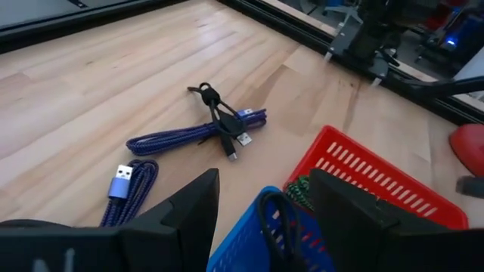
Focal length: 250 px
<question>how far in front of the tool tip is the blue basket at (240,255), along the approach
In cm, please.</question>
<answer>6.1</answer>
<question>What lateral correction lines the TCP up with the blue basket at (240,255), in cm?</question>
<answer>1.3 to the left</answer>
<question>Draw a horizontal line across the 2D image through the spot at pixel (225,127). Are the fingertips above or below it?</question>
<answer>below</answer>
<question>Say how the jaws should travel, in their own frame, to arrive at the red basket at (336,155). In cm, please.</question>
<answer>9.0 to the right, 5.2 down and 14.6 forward</answer>
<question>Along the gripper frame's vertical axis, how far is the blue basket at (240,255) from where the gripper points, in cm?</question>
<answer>10.5 down</answer>
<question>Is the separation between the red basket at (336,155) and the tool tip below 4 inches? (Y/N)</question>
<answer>N</answer>
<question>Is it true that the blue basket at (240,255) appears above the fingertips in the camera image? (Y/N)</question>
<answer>N</answer>
